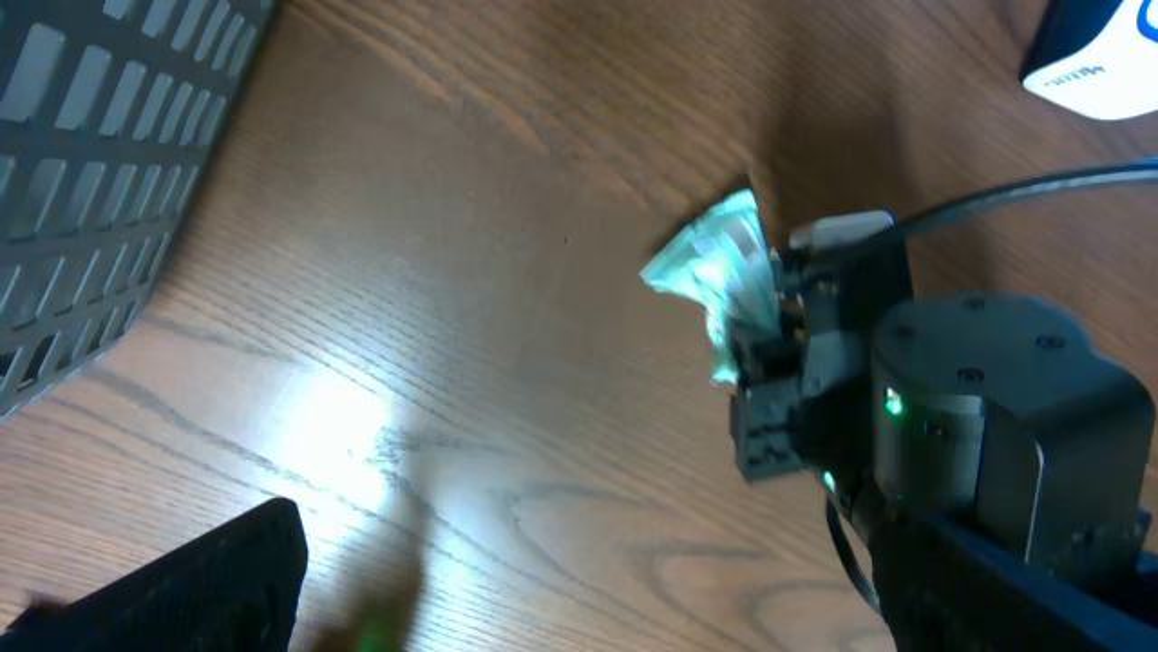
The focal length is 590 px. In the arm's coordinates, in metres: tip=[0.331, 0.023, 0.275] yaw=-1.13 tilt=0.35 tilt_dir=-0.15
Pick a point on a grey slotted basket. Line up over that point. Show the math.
Grey slotted basket: at (122, 69)
Going straight down, the gripper lands at: (491, 304)
Error right in the image ≈ -0.126 m
Error up in the image ≈ 0.099 m
Image right, in the arm's axes = (cos(yaw), sin(yaw)) = (cos(-1.13), sin(-1.13)) = (0.427, -0.904)
Image up, in the arm's axes = (-sin(yaw), cos(yaw)) = (0.904, 0.427)
Move = error right * image right + error up * image up = -0.126 * (0.427, -0.904) + 0.099 * (0.904, 0.427) = (0.036, 0.156) m
New position = tip + move = (0.331, 0.023) + (0.036, 0.156) = (0.367, 0.179) m
Distance to move = sqrt(0.036^2 + 0.156^2) = 0.160 m
Lined up to begin with (within 0.02 m)? 0.160 >= 0.02, so no
